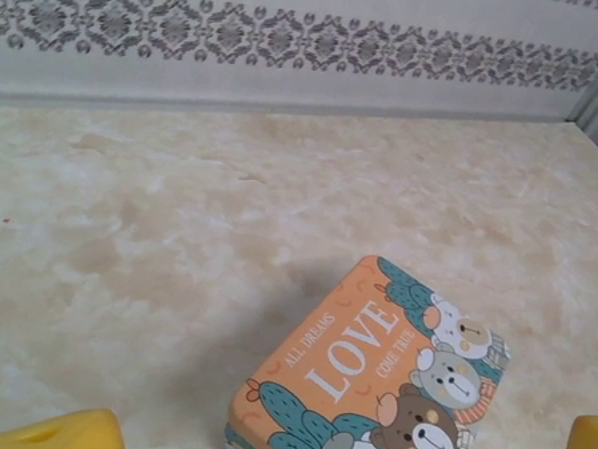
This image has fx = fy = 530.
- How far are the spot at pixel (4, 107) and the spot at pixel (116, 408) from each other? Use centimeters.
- roughly 33.8 cm
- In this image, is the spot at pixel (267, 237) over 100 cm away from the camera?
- no
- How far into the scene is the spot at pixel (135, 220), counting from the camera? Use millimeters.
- roughly 466 mm
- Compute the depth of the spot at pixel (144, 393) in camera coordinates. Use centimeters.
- roughly 35.7 cm
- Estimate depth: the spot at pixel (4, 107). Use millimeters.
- roughly 529 mm
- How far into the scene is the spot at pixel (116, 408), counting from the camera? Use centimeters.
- roughly 34.6 cm
